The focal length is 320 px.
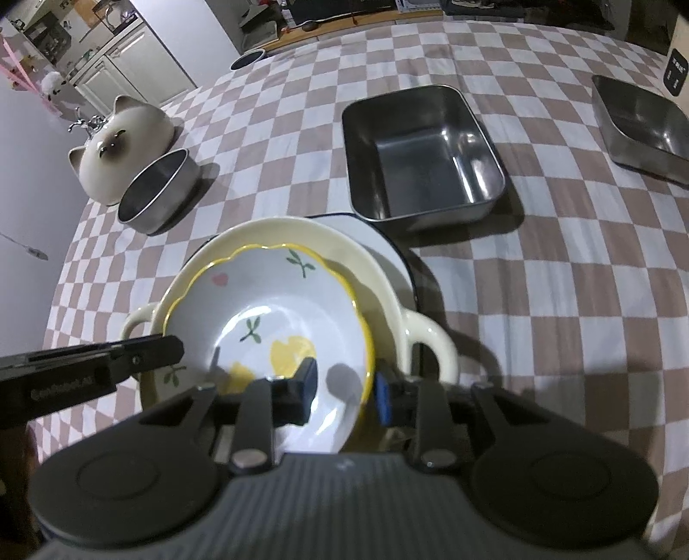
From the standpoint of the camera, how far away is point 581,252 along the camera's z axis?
195 millimetres

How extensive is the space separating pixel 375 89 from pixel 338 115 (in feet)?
0.192

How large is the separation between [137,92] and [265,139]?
8.241 feet

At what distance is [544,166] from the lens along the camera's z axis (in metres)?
0.227

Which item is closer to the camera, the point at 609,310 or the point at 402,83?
the point at 609,310

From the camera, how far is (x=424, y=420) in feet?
0.232

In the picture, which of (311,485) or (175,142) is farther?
(175,142)

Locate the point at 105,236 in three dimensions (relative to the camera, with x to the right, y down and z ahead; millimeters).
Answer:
(-364, -87, 387)

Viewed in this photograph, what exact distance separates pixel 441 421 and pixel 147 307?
0.737 ft

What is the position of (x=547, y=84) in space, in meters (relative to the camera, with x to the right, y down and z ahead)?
(0.237, -0.242, 0.257)

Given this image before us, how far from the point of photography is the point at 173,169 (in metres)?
0.336

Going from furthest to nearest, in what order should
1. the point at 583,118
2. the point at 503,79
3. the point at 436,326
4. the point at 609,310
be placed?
the point at 503,79 → the point at 583,118 → the point at 609,310 → the point at 436,326

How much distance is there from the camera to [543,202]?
0.218 meters

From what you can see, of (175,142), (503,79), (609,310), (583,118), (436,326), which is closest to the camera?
(436,326)

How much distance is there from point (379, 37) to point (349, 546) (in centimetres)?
53.3

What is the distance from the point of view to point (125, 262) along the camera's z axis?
13.45 inches

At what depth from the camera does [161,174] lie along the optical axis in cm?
34.1

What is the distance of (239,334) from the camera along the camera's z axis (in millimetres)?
199

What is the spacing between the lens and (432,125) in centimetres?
26.3

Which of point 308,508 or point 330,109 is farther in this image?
point 330,109

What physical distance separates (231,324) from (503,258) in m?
0.196

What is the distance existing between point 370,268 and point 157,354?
0.442 ft

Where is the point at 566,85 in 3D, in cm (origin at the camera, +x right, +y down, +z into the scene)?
(26.4, -24.6, 25.0)
